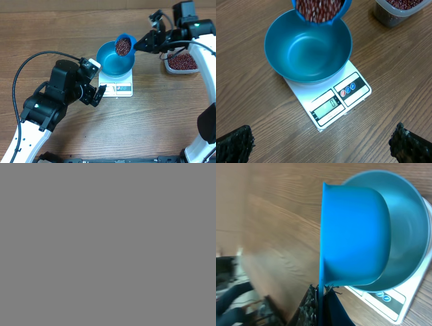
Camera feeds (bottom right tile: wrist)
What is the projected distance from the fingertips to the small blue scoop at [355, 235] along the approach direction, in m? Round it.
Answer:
0.01
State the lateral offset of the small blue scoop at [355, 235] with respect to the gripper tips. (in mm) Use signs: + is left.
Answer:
-18
